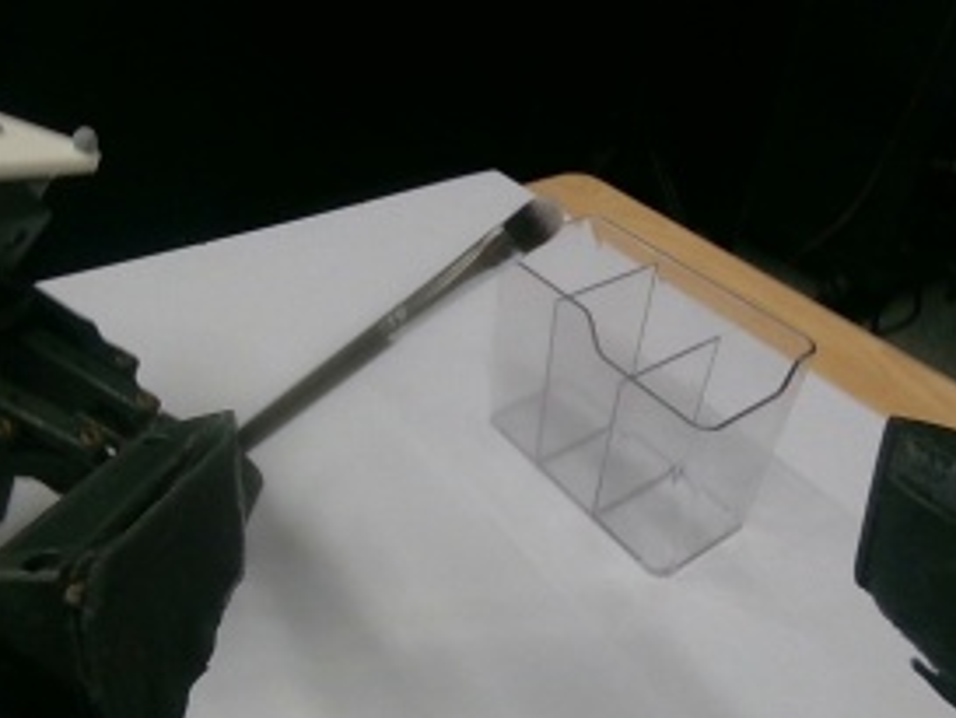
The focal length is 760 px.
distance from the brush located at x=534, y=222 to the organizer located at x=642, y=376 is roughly 142 millimetres
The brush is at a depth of 178 millimetres.
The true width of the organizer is 134 millimetres.
